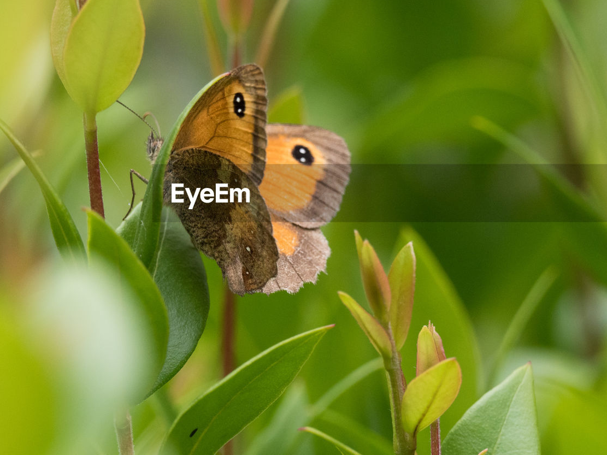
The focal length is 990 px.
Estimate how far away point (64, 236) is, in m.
0.10
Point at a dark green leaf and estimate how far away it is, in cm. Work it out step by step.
Location: (177, 289)
Edges: (164, 208), (184, 363)
Size in pixels = sqrt((184 - 164)**2 + (363 - 208)**2) = 156 px
Physical size ~ 1.6 cm
Depth = focal length * physical size / size in pixels = 990 * 1.6 / 156 = 10.2 cm
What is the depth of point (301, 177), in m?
0.14
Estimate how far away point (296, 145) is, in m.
0.14
